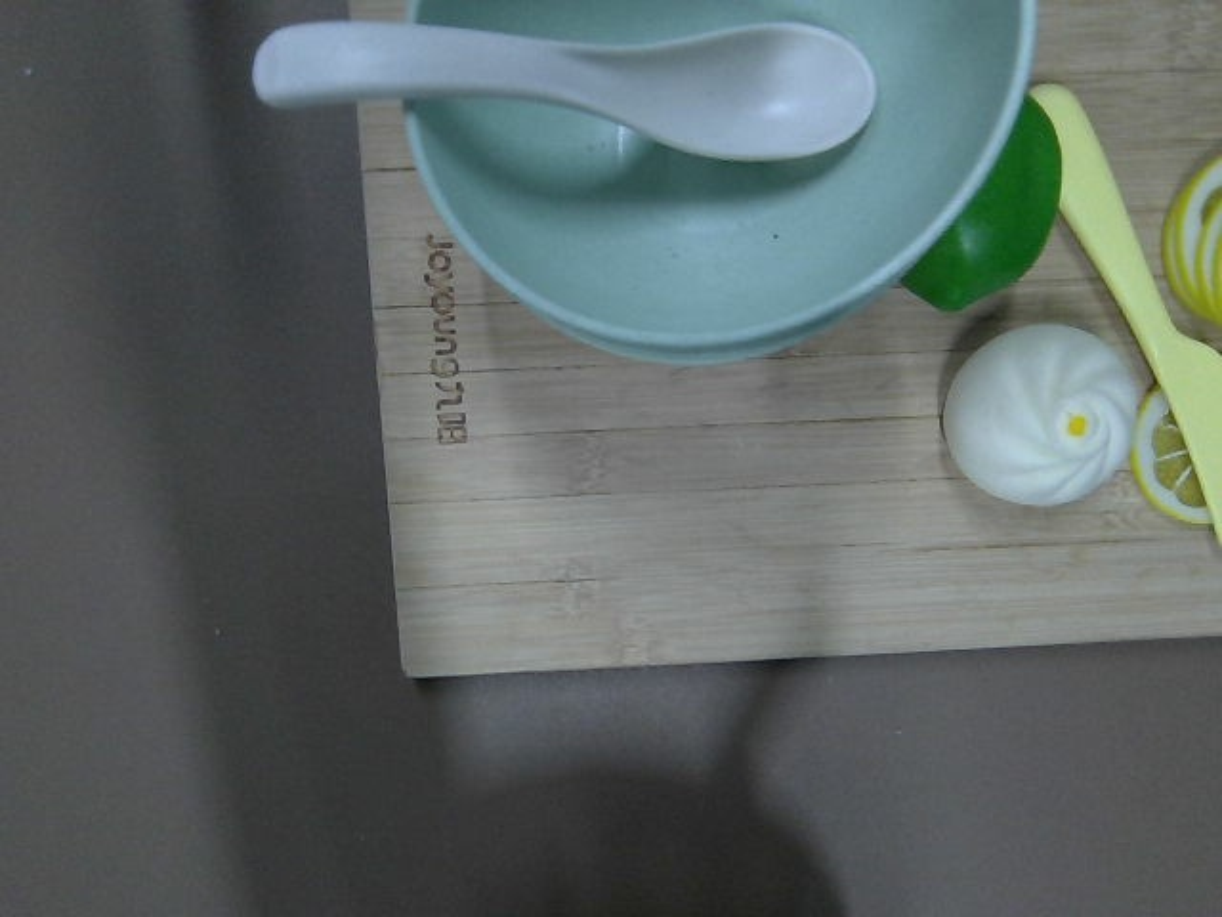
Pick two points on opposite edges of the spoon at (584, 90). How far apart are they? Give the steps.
Real span: about 15.0 cm
Opposite edges: (256, 89), (875, 92)
Span in the image = sqrt((875 - 256)^2 + (92 - 89)^2) = 619 px
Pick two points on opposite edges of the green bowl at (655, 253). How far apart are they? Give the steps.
Real span: about 11.8 cm
Opposite edges: (424, 182), (982, 182)
Span in the image = 982 - 424 = 558 px
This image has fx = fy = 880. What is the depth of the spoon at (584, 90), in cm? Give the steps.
Distance from the camera = focal length * real span / span in the image = 880 * 15.0 / 619 = 21.3 cm
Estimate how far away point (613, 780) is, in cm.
33.2
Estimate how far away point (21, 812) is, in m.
0.332
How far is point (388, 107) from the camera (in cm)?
28.8
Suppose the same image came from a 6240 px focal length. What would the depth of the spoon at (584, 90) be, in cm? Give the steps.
Distance from the camera = focal length * real span / span in the image = 6240 * 15.0 / 619 = 151.2 cm
